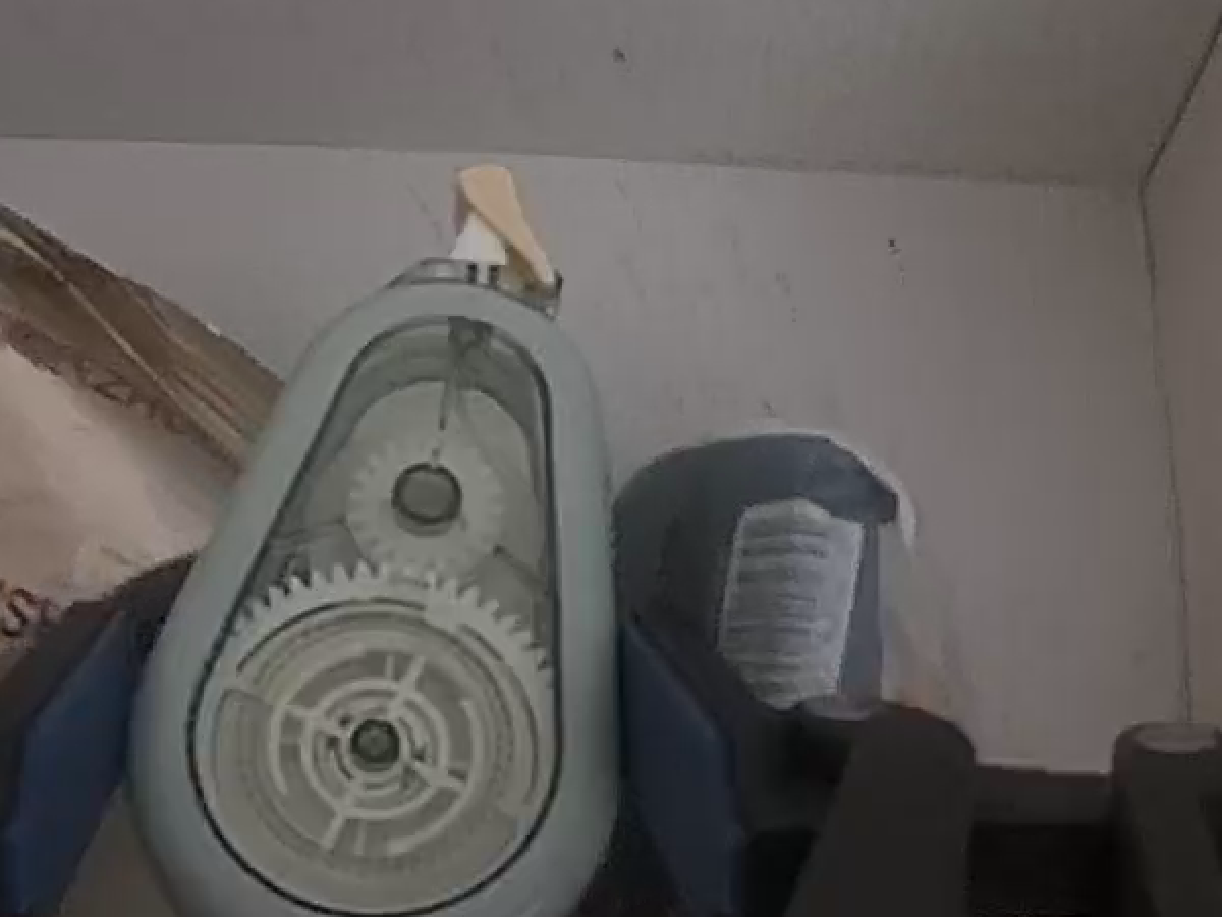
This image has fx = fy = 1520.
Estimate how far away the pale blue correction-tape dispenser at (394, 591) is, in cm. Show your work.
Real span ≈ 4.0 cm
Opposite edges: (178, 596), (612, 587)
Span in the image = sqrt((612 - 178)^2 + (596 - 587)^2) = 434 px
Depth = focal length * real span / span in the image = 1520 * 4.0 / 434 = 14.0 cm
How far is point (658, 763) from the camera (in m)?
0.119
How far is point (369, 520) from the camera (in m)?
0.149
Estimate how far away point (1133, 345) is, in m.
0.224
